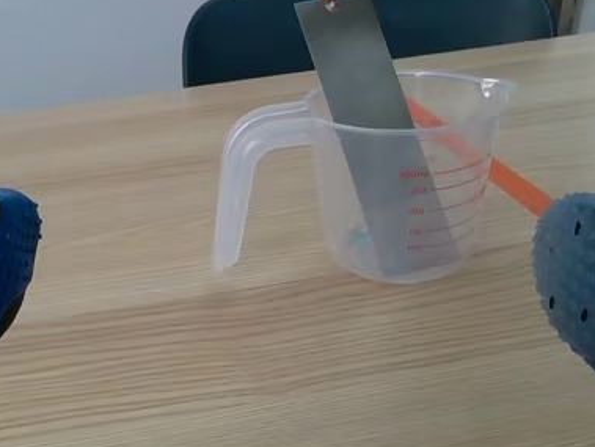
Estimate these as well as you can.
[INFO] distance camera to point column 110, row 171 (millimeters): 458
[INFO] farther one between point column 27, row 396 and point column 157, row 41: point column 157, row 41
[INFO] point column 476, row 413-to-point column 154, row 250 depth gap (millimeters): 115
